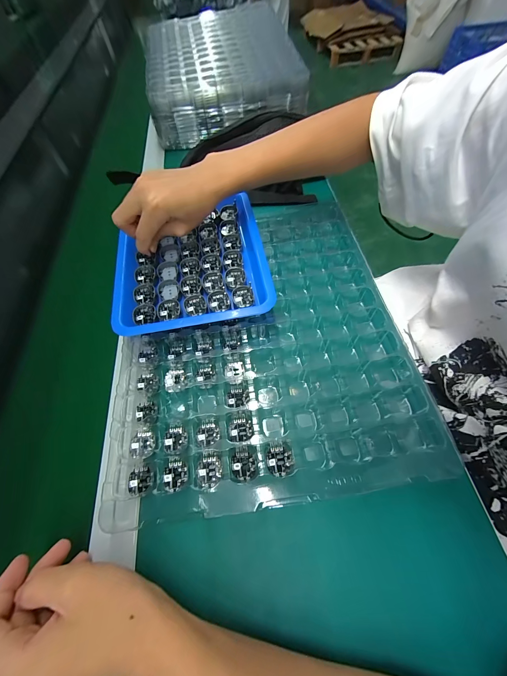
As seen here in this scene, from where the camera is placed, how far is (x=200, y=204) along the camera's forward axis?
281 millimetres

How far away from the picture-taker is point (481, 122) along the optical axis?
216 millimetres

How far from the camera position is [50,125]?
1.186m

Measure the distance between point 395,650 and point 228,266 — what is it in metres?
0.361

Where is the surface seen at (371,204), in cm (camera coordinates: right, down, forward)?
(66.9, -75.5, 143.9)

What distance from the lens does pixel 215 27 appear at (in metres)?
0.576

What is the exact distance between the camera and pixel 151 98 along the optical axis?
1.475 feet

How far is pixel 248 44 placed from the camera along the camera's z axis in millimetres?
517

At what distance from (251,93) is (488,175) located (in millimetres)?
444

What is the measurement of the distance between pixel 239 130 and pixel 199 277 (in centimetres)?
29.4

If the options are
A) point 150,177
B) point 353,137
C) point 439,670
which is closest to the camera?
point 439,670

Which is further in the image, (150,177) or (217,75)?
(217,75)

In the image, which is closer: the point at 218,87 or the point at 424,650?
the point at 424,650

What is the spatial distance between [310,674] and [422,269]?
48.9 cm

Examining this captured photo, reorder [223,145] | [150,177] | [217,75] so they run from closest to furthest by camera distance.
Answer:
[150,177] → [223,145] → [217,75]

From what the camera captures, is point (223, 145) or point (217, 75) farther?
point (217, 75)

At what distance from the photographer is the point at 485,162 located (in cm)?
22.4

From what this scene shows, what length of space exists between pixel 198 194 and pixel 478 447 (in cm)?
37.4

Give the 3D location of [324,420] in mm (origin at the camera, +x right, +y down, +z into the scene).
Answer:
(70, 82, 253)

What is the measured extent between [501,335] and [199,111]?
0.584 m

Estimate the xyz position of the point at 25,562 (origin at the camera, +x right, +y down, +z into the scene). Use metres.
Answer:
(-0.169, 0.166, 0.189)

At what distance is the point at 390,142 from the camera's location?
0.935 feet

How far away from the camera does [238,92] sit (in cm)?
46.4
